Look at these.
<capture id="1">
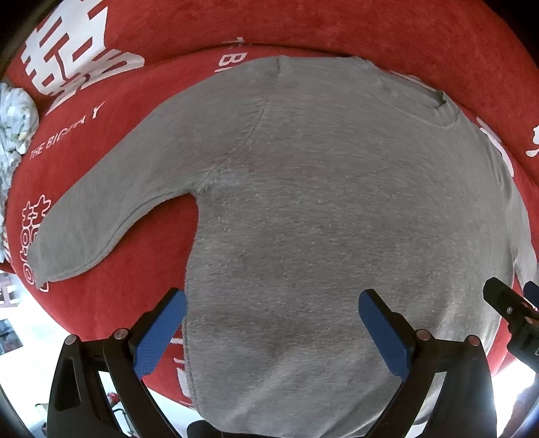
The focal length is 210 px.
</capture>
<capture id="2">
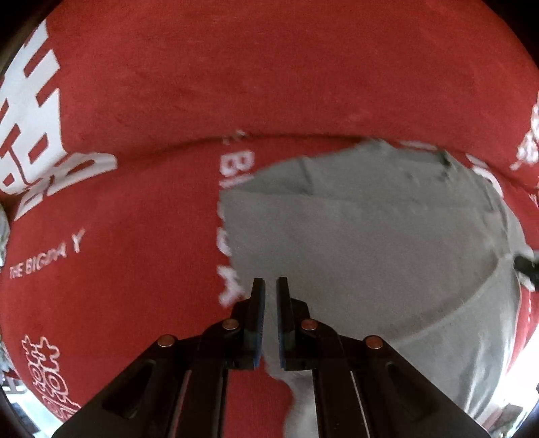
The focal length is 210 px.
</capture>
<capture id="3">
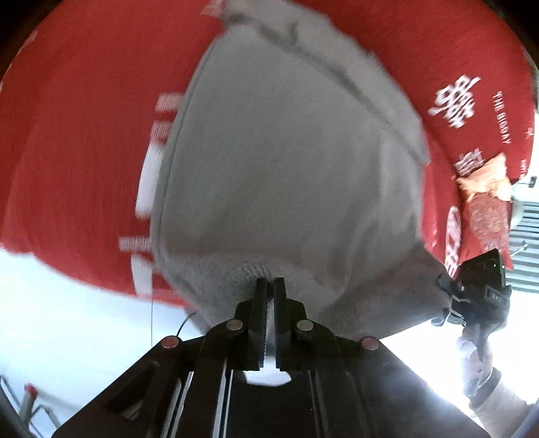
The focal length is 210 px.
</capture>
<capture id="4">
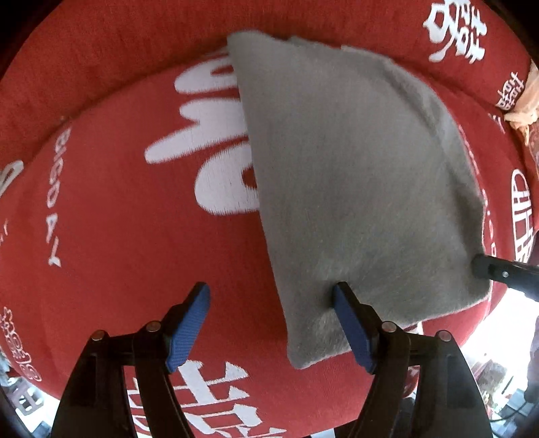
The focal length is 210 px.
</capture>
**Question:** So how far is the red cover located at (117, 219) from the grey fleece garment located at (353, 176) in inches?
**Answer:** 8.0 inches

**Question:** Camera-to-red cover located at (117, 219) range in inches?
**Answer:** 6.2 inches

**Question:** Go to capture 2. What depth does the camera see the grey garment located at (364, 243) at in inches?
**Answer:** 6.6 inches

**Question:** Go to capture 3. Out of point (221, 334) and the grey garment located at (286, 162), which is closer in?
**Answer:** point (221, 334)

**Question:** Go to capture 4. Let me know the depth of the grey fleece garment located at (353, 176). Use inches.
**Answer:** 5.3 inches

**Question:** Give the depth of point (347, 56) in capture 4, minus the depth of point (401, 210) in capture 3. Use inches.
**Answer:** -4.5 inches

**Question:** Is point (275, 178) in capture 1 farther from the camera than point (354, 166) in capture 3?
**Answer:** no

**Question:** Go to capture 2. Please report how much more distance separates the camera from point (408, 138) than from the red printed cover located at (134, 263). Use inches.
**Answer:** 1.9 inches

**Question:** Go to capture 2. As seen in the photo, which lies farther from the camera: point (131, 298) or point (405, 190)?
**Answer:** point (405, 190)

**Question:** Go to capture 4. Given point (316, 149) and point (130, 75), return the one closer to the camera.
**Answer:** point (316, 149)

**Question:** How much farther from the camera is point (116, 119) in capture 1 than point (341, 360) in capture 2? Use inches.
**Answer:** 5.4 inches

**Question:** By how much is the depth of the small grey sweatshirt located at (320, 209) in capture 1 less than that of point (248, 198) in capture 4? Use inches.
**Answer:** 1.0 inches

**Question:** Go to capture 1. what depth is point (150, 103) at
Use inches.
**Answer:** 7.4 inches

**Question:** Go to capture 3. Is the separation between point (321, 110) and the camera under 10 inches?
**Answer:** yes

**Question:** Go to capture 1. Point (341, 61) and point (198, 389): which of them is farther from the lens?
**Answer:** point (341, 61)

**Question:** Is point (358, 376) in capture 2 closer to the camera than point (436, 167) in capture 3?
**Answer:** yes

